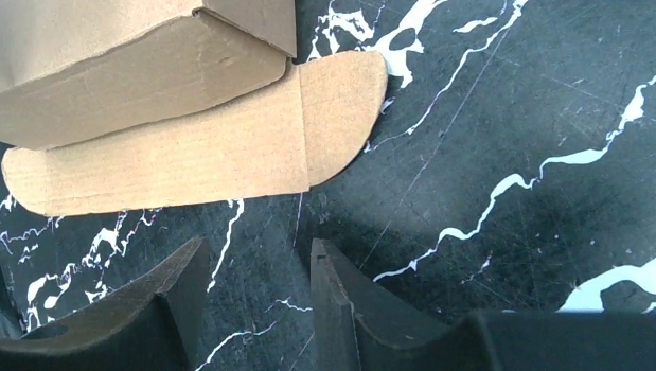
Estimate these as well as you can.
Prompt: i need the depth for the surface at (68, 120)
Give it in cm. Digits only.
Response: 20.4

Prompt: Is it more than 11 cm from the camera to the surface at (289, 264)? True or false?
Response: True

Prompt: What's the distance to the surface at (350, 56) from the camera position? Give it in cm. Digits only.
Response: 16.7

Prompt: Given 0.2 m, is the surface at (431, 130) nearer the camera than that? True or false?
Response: True

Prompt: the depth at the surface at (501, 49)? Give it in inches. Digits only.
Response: 5.7

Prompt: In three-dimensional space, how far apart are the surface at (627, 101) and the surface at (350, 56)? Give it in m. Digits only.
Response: 0.084

